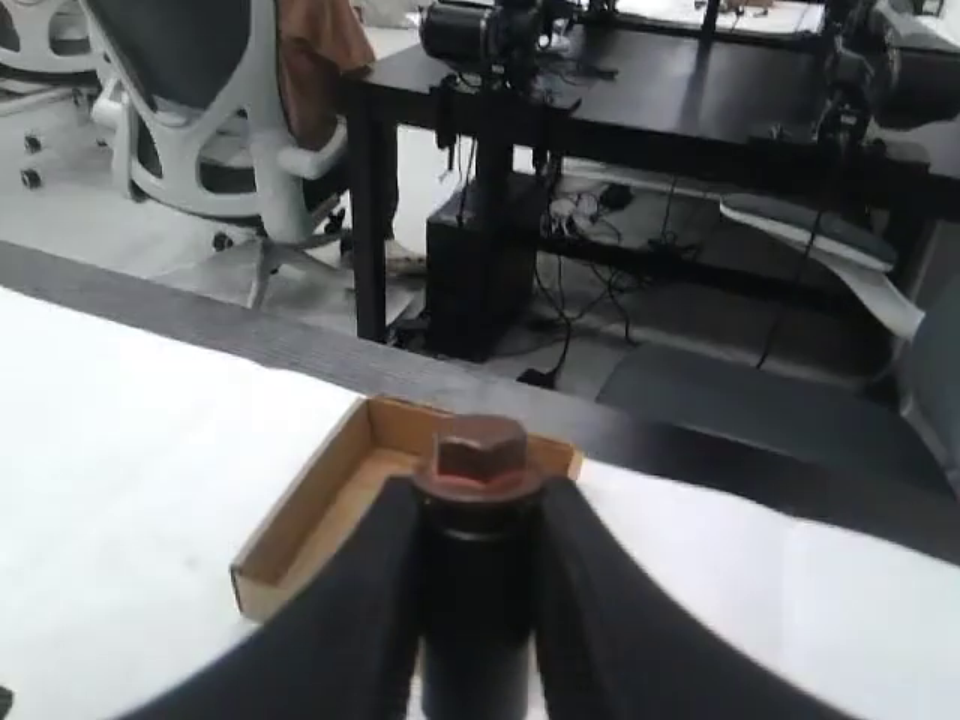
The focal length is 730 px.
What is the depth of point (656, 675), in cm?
6.6
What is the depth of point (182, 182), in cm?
154.6
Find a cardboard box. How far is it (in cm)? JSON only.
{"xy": [381, 441], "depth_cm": 51.1}
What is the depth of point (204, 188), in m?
1.57
